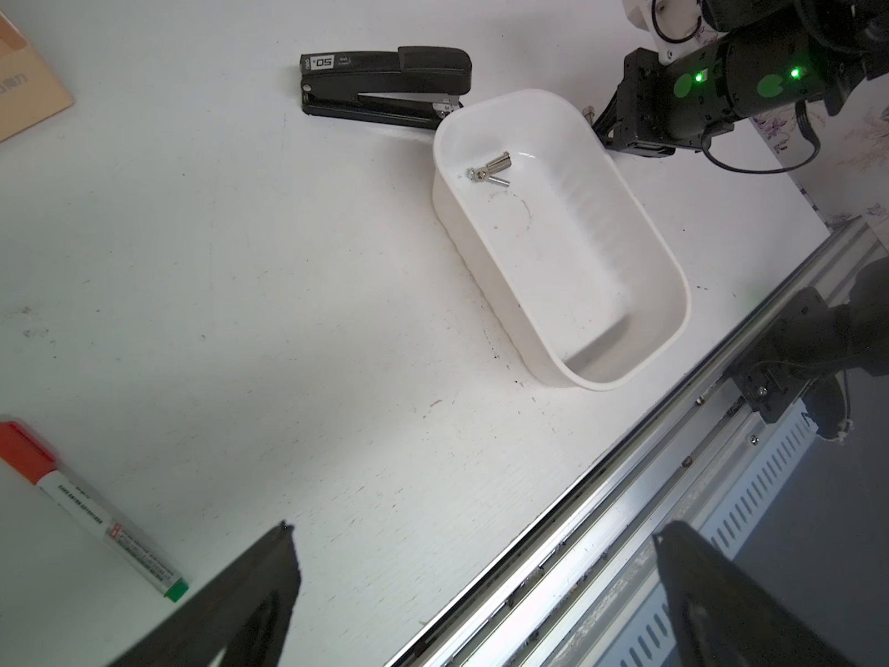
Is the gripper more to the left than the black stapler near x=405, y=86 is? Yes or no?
No
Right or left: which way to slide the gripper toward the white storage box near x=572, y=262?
Right
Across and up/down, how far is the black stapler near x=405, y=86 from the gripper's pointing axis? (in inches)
Left by 2.7 inches and up by 4.6 inches
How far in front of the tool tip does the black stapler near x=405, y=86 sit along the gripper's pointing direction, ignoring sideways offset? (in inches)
Roughly 12.7 inches
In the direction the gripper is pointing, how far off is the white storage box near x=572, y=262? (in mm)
Roughly 302 millimeters
